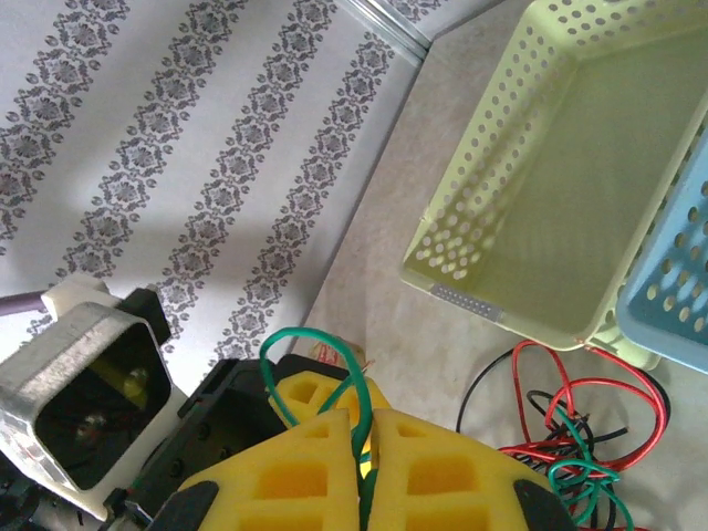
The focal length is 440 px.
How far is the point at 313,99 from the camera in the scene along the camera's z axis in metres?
0.77

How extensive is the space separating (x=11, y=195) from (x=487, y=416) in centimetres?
67.9

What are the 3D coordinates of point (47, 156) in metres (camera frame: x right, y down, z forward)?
(-0.439, -0.163, 0.615)

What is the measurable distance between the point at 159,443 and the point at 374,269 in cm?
46.7

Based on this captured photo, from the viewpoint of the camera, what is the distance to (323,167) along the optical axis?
0.80 meters

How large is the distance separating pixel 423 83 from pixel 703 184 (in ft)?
1.94

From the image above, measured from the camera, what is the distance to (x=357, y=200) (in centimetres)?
83.4

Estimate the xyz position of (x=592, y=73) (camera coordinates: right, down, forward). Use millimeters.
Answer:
(229, -189, 415)

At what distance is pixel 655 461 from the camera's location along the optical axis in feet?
0.82

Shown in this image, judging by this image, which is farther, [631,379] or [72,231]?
[72,231]

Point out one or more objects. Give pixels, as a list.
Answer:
- green cable [304, 331]
- red cable [517, 371]

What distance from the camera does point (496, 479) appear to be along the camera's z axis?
6.4 centimetres

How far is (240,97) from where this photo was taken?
0.72m

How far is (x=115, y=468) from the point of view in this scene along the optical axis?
0.510 feet

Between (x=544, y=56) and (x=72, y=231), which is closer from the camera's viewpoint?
(x=544, y=56)

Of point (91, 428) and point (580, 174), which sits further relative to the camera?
point (580, 174)

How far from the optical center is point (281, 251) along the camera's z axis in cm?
78.5

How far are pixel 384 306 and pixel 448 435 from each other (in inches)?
19.01
